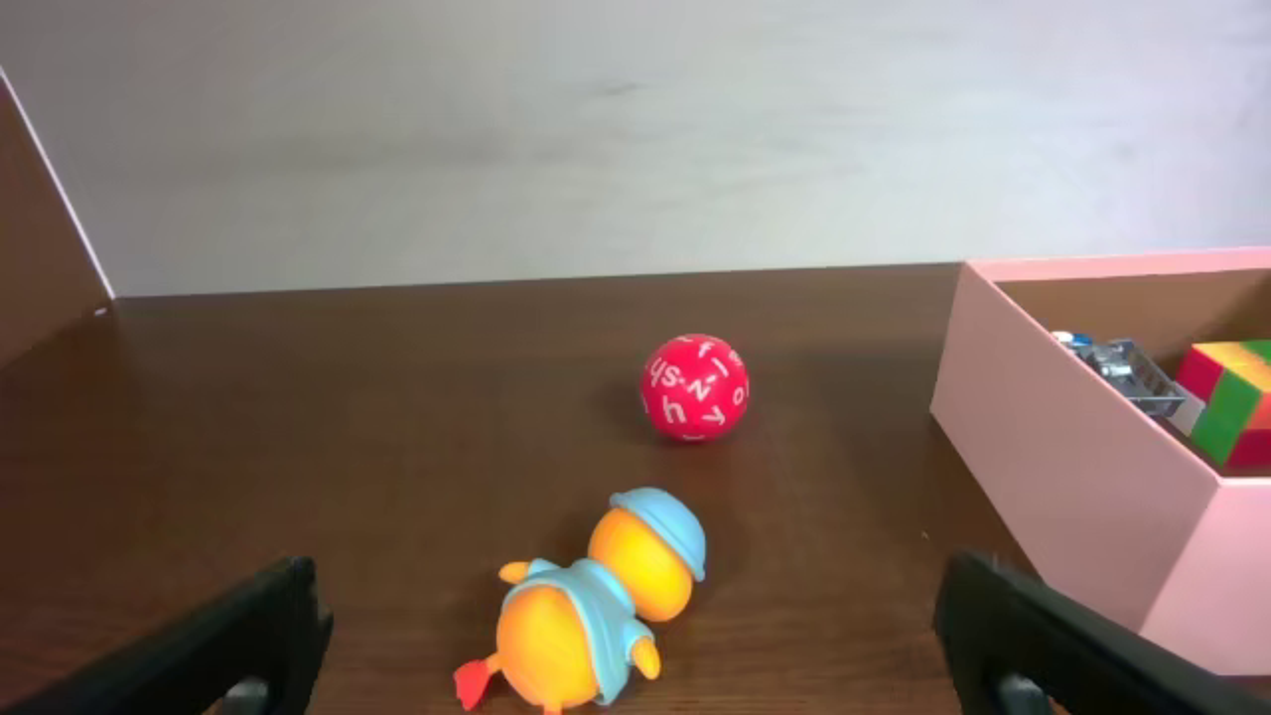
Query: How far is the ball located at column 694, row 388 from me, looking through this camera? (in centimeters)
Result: 36.9 cm.
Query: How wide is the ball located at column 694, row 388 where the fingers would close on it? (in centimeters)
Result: Roughly 6.5 cm.
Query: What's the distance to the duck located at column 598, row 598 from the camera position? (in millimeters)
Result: Approximately 254 mm.
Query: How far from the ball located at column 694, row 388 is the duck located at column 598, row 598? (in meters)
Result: Best guess: 0.147 m.
